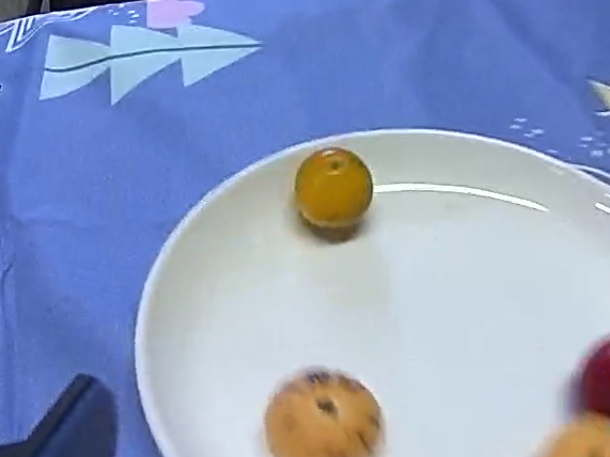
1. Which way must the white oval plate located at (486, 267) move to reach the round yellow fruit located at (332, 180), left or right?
left
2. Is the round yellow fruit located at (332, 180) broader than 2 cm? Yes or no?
yes
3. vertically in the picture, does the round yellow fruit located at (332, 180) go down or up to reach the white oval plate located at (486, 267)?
down
